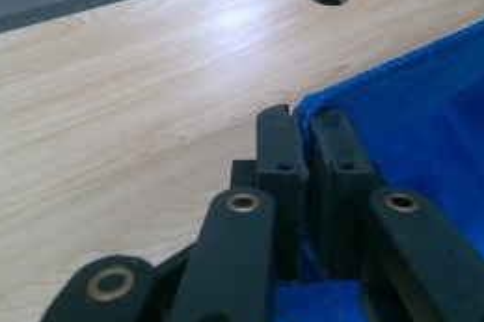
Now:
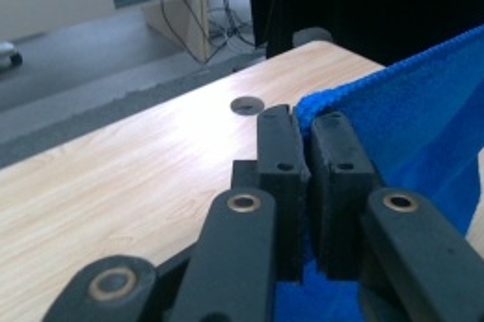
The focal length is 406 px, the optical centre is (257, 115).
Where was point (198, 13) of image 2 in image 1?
out of view
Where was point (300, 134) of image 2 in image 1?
on the gripper
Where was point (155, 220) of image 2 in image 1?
[214, 119]
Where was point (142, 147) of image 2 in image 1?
[195, 26]
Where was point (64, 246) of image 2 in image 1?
[97, 136]
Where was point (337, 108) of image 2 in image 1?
on the gripper
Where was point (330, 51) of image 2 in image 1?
out of view
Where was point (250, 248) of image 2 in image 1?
on the gripper
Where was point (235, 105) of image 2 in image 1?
out of view
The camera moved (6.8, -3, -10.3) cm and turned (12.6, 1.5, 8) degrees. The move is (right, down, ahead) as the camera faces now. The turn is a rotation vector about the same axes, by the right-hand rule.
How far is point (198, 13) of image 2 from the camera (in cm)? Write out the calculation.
Same point in image 1: out of view, so can't triangulate
Estimated depth ≈ 177.0 cm
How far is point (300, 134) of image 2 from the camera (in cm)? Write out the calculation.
Same point in image 1: it moves with the camera, so can't triangulate
Estimated depth ≈ 9.9 cm
